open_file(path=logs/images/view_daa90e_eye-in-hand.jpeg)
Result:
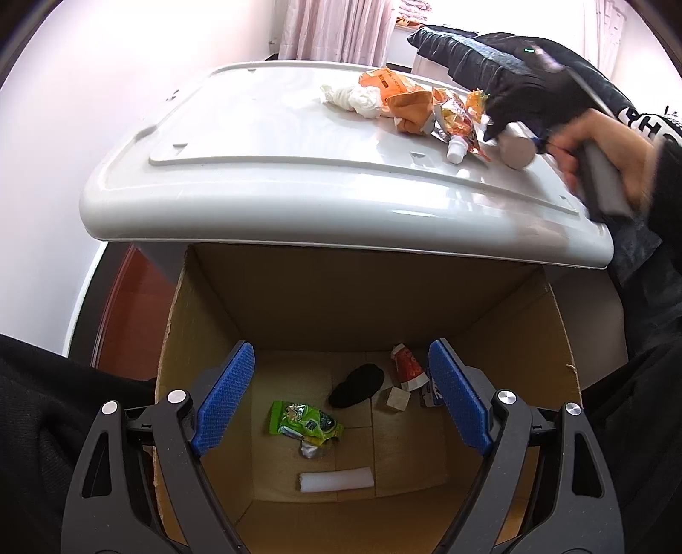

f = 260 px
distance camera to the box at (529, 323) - 0.246 m
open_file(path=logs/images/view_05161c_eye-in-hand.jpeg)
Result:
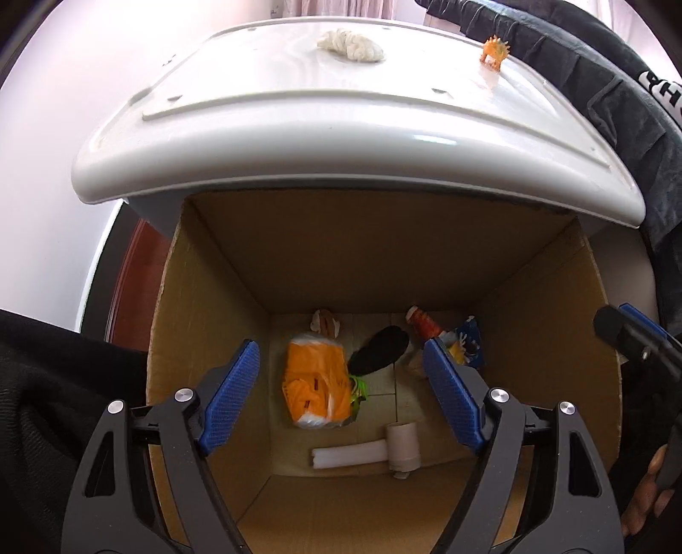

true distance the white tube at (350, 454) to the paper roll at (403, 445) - 0.081 m
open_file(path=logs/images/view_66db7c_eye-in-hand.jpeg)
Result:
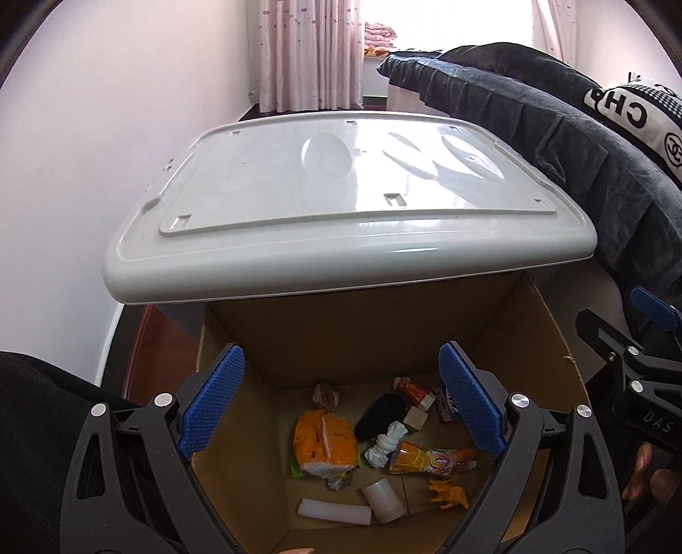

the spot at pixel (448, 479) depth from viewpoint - 0.334 m
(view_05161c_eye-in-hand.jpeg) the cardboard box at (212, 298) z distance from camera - 0.209 m
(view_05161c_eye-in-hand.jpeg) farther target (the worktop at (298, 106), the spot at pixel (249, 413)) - The spot at pixel (249, 413)
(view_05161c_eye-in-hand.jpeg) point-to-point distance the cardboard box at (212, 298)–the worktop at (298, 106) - 0.168 m
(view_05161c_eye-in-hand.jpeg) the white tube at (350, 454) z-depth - 0.329 m
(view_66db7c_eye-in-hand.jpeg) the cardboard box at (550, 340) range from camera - 0.216 m
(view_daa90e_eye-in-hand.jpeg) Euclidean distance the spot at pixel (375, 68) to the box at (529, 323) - 0.500 m
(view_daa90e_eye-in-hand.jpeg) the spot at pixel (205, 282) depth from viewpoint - 0.221 m
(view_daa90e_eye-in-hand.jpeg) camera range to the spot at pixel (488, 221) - 0.177 m
